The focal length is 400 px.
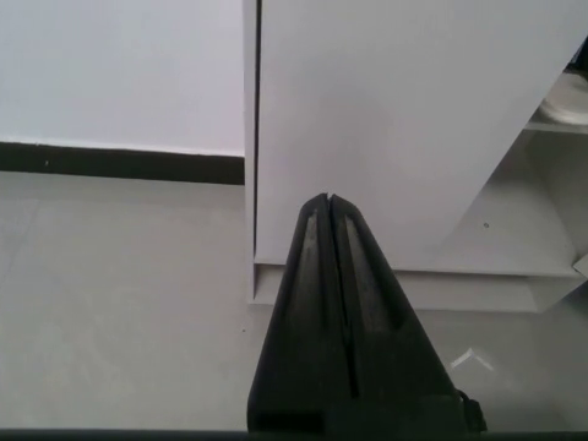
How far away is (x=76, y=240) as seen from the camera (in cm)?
67.6

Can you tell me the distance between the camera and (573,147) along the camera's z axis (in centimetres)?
59.6

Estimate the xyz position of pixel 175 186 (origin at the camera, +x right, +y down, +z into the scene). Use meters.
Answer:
(-0.225, -0.064, 0.760)

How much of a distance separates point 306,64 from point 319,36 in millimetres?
23

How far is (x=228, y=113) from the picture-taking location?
66.5 centimetres

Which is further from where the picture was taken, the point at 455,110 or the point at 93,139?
the point at 93,139

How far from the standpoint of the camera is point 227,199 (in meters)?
0.754

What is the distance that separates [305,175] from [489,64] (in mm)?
185

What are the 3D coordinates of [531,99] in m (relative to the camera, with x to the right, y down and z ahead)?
(0.201, -0.102, 0.336)

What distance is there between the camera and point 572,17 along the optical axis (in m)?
0.284

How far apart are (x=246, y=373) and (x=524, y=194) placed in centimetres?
52.1

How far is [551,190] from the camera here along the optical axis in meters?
0.642

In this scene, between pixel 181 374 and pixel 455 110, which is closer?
pixel 455 110

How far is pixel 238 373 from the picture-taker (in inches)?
22.92

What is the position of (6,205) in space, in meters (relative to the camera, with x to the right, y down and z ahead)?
(-0.507, -0.027, 0.700)

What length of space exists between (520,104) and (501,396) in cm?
47.1

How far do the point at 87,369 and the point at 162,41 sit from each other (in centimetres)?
48.0

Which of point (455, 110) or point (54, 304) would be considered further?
point (54, 304)

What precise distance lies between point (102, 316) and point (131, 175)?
0.273 m

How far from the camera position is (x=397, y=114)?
0.346 meters

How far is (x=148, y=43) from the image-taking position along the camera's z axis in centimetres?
57.4
